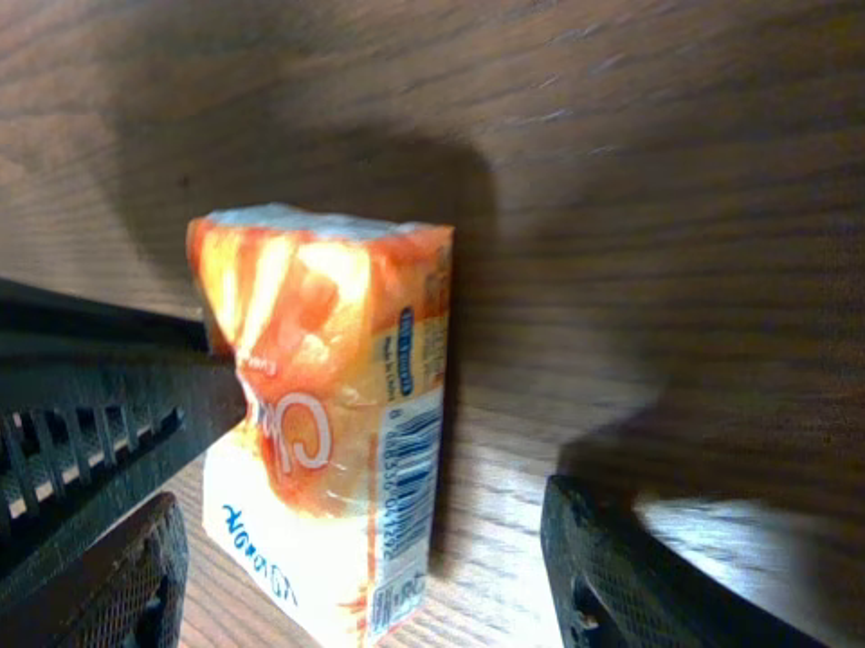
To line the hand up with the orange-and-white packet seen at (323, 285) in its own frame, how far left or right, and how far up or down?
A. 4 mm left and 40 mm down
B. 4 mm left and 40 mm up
B. 4 mm left and 40 mm up
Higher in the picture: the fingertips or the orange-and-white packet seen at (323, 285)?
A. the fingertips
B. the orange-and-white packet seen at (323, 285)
B. the orange-and-white packet seen at (323, 285)
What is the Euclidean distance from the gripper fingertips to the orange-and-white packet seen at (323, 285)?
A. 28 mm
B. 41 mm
B. 41 mm
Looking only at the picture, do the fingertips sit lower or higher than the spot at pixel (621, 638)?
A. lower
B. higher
B. higher
